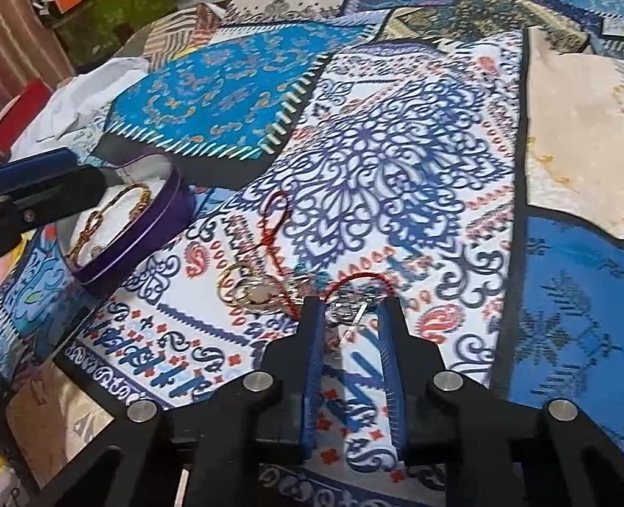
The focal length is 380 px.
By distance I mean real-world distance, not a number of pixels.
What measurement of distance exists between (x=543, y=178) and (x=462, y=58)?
97 mm

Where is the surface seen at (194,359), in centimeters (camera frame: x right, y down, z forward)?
(-4.4, 4.0, 13.2)

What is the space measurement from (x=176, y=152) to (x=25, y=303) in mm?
176

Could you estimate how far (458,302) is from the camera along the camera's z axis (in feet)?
0.410

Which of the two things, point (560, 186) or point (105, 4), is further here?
point (105, 4)

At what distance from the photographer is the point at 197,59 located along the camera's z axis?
0.342 metres

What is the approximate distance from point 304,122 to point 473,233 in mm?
169

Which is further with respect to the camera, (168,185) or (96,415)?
(168,185)

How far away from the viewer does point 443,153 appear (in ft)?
0.539

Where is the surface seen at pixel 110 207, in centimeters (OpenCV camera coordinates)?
(-13.9, -2.8, 23.2)

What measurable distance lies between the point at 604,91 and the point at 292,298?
0.262 meters

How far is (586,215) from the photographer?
134mm

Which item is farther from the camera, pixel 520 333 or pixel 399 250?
pixel 399 250

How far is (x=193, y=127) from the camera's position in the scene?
0.297 m

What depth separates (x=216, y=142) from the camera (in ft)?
0.910

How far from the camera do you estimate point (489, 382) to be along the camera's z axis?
10.2 centimetres

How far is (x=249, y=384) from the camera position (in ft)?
0.261

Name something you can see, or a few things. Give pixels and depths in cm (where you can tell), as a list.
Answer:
- purple heart-shaped tin (147, 235): 20.6 cm
- red-and-gold bracelet (114, 214)
